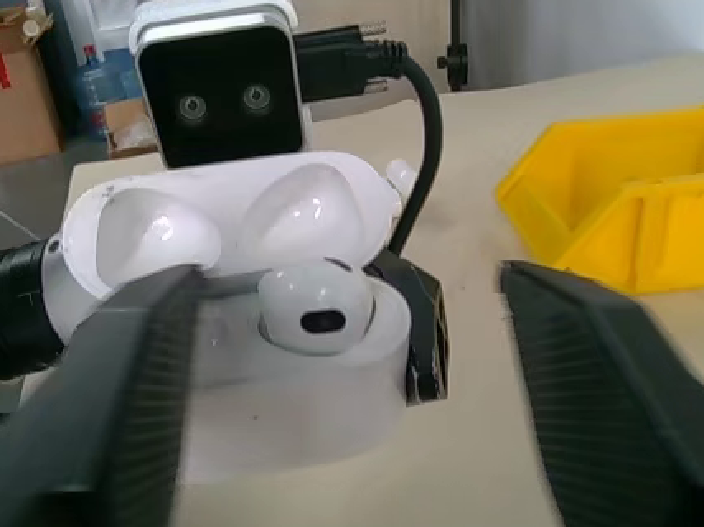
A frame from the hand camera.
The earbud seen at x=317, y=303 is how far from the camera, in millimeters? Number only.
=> 110
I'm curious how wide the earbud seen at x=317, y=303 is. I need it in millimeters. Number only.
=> 16
